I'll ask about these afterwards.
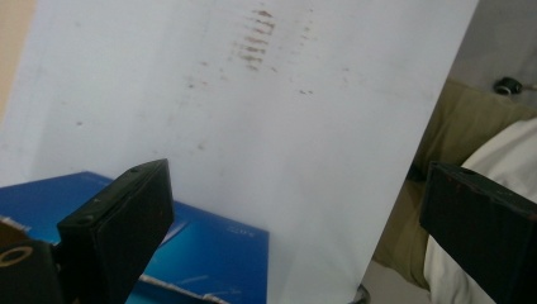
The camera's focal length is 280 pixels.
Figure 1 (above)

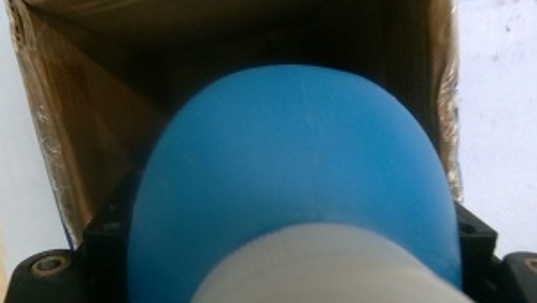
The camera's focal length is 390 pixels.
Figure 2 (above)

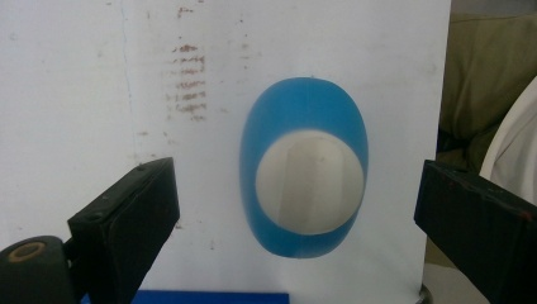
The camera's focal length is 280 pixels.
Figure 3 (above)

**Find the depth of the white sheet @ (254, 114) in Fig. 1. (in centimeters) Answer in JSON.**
{"value_cm": 34}

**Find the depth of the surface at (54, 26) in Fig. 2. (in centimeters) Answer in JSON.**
{"value_cm": 10}

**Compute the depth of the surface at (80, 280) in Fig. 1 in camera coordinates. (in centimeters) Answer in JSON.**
{"value_cm": 6}

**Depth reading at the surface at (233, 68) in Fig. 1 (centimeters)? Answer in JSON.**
{"value_cm": 33}

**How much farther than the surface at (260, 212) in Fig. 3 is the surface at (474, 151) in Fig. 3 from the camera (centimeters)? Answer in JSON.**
{"value_cm": 28}

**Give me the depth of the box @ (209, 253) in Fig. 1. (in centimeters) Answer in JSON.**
{"value_cm": 25}

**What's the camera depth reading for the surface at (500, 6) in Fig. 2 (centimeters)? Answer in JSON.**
{"value_cm": 26}

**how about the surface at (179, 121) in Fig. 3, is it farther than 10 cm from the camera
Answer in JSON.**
{"value": true}

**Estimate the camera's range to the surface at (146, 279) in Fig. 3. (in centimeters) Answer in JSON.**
{"value_cm": 30}

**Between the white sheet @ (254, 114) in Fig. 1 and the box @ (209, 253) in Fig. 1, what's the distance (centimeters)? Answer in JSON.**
{"value_cm": 17}

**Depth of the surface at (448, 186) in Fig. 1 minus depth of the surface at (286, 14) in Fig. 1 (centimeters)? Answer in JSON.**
{"value_cm": -25}

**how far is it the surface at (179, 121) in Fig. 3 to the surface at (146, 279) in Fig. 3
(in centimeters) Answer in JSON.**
{"value_cm": 18}

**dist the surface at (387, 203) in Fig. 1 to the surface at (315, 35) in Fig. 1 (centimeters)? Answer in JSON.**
{"value_cm": 23}

